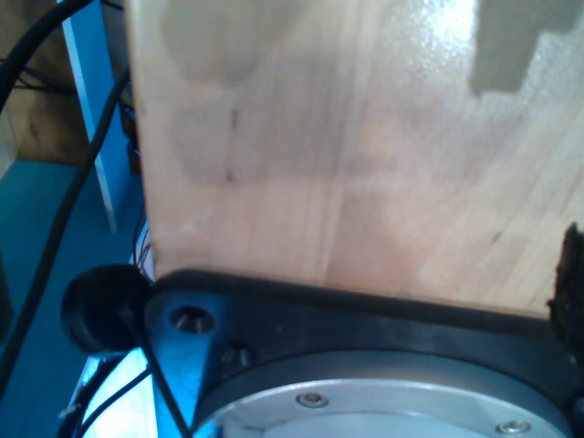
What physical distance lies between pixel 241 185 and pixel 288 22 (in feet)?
0.114

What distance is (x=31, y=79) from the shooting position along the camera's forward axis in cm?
103.8

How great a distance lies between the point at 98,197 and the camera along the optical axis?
1.106 metres

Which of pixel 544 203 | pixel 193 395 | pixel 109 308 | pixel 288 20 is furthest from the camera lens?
pixel 193 395

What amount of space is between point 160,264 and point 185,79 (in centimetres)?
5.0

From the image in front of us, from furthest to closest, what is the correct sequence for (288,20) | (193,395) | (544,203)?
(193,395) > (544,203) > (288,20)

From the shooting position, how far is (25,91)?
1.112 m

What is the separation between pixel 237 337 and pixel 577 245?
0.080m

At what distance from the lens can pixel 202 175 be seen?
10.9cm

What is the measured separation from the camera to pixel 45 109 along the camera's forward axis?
113.7cm

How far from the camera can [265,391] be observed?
0.472ft

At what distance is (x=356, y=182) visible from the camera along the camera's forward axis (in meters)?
0.107

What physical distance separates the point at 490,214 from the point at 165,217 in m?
0.067

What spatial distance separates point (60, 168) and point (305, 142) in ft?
4.123

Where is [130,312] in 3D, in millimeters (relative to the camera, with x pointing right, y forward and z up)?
(-39, 138, -22)

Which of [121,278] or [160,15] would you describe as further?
[121,278]

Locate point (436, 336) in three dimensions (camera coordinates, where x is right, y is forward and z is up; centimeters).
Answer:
(3.4, 13.0, -2.6)

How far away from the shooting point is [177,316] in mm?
135

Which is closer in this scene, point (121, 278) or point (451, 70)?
point (451, 70)

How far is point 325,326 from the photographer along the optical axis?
0.131m

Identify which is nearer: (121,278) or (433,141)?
(433,141)

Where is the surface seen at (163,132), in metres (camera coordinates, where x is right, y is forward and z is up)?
(-0.023, 0.103, 0.017)

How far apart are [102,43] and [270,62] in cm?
87.3
